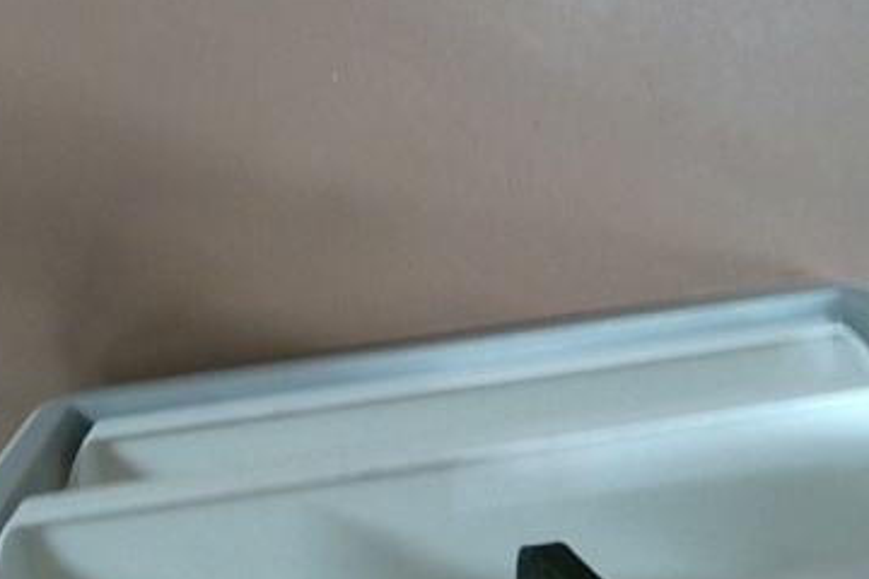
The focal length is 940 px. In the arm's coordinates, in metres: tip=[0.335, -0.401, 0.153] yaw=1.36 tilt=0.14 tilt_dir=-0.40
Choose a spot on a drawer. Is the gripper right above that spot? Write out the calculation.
Drawer: pixel (505, 527)
Spot straight below the gripper: (301, 262)
Offset right in the image: about 0.056 m
Offset up in the image: about -0.040 m
Image right, in the arm's axes = (cos(yaw), sin(yaw)) = (cos(1.36), sin(1.36)) = (0.209, 0.978)
Image up, in the arm's axes = (-sin(yaw), cos(yaw)) = (-0.978, 0.209)
Move = offset right * image right + offset up * image up = 0.056 * (0.209, 0.978) + (-0.040) * (-0.978, 0.209) = (0.051, 0.046) m
New position = tip + move = (0.335, -0.401) + (0.051, 0.046) = (0.386, -0.355) m
Length of the move = sqrt(0.051^2 + 0.046^2) = 0.069 m
Lined up (within 0.02 m)? 0.069 >= 0.02, so no
